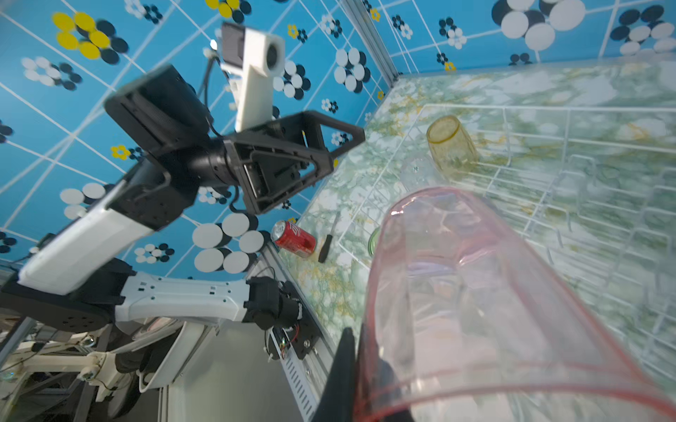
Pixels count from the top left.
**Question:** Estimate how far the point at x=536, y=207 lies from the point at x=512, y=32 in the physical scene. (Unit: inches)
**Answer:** Approximately 15.9 in.

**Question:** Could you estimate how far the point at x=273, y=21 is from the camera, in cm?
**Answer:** 63.2 cm, roughly.

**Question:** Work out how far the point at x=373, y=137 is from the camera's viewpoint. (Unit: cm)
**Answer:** That's 72.9 cm.

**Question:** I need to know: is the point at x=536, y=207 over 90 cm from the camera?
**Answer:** nope

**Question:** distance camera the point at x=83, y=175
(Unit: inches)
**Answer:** The camera is 20.7 in from the point at x=83, y=175.

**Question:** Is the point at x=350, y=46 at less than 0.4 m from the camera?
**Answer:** nope

